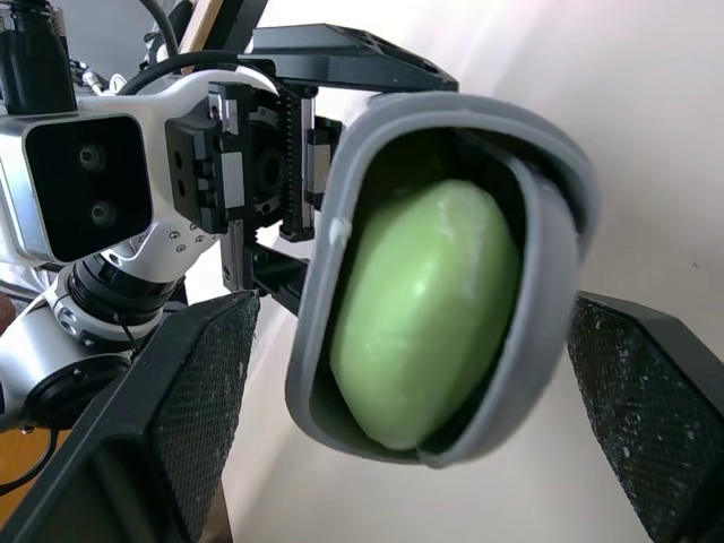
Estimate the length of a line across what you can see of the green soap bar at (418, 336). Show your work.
Physical size ≈ 4.2 cm
Endpoints: (387, 447), (463, 181)
Apparent size = √((463 - 387)² + (447 - 181)²) = 277 px
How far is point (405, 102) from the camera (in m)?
0.066
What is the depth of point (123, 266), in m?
0.259
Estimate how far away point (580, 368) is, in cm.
9.0
